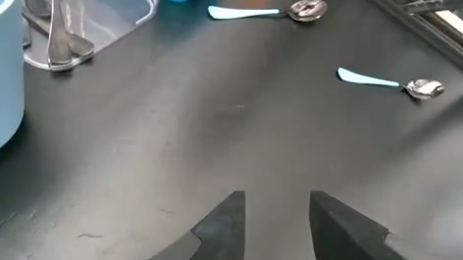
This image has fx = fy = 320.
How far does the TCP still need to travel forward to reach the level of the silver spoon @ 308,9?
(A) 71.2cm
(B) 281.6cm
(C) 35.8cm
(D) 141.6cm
C
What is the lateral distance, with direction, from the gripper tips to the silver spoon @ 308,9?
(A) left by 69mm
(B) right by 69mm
B
